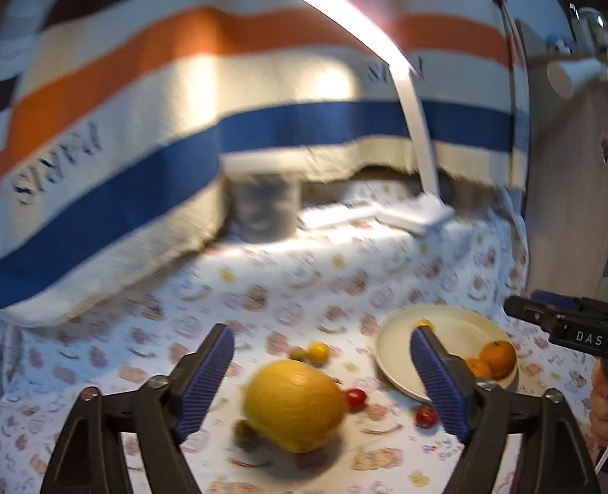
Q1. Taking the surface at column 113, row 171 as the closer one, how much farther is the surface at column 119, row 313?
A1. About 2.6 inches.

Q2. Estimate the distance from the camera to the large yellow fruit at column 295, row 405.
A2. About 6.8 inches.

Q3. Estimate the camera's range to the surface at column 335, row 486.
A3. About 6.2 inches.

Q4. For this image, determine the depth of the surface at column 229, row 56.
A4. About 10.4 inches.

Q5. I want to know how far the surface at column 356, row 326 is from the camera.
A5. About 14.1 inches.

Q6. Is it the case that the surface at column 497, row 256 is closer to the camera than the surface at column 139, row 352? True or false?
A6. False.

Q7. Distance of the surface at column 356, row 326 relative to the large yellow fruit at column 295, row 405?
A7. About 8.0 inches.

